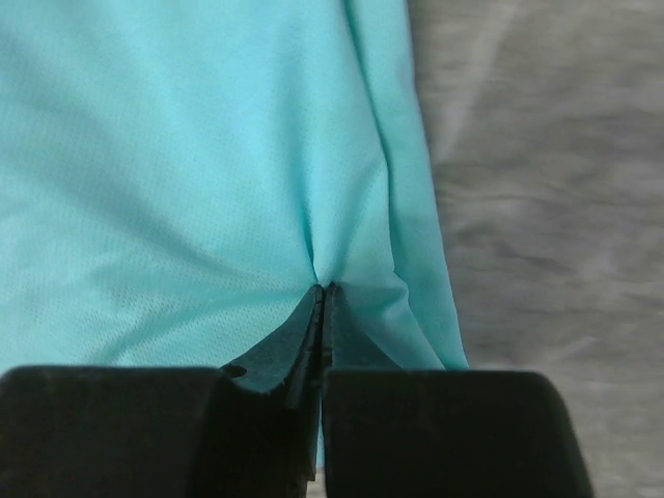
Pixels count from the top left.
In the depth comparison of the point at (367, 204) and the point at (70, 360), the closer one is the point at (367, 204).
The distance between the lens and the point at (241, 59) is 5.0in.
Measured point to point, the point at (616, 368) and the point at (470, 59) are 5.0in apart.
Between the point at (241, 59) and the point at (458, 47), the distance is 2.7in.
Along the camera's viewing axis, the point at (458, 47) is 4.9in out.
The point at (616, 368) lies at roughly 6.1in from the camera.
The distance from the camera to the point at (470, 59) is 5.0in.
Seen from the camera, the point at (469, 309) lies at a depth of 6.0in.
